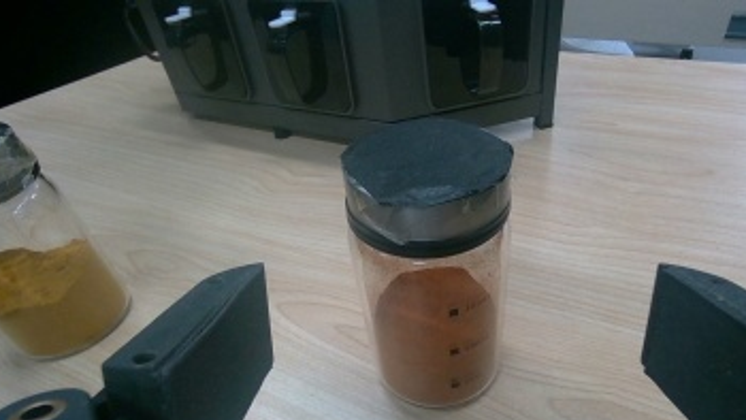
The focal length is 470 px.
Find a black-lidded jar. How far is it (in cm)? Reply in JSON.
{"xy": [425, 169], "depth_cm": 15.7}
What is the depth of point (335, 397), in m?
0.225
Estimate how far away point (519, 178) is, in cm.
37.0
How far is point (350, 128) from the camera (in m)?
0.415
